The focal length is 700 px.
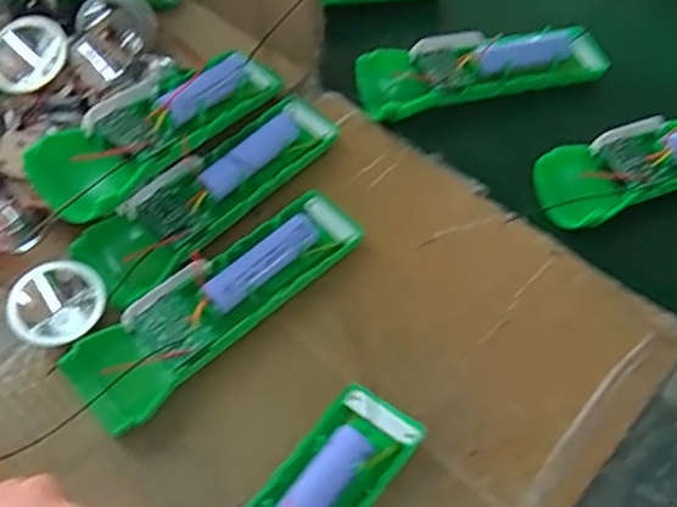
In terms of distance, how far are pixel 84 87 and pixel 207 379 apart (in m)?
0.17

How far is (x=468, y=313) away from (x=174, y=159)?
175 millimetres

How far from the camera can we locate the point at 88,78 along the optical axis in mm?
383

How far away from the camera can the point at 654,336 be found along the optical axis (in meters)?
0.35

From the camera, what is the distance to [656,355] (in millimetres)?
344

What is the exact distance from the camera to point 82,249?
1.182 ft

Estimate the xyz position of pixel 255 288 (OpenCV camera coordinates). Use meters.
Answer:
(-0.042, 0.018, 0.352)

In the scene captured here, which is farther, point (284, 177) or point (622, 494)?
point (284, 177)

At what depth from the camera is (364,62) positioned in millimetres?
442

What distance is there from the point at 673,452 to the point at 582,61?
9.65 inches

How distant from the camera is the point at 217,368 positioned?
13.94 inches

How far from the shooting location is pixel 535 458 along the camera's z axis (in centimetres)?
32.4

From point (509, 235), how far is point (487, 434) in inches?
4.40

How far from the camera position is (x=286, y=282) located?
1.174 ft

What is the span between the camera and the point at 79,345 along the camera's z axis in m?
0.33

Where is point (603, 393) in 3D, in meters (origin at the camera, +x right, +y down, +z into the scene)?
(0.128, 0.068, 0.337)

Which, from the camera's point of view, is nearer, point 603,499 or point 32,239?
point 603,499

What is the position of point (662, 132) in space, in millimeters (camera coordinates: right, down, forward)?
(187, -70, 400)

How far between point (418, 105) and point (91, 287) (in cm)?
21.7

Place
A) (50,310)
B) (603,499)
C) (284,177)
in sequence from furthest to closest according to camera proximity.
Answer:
(284,177) > (50,310) > (603,499)

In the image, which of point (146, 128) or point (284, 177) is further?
point (284, 177)

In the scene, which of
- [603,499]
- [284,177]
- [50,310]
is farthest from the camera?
[284,177]

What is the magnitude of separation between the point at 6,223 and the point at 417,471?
0.822 feet
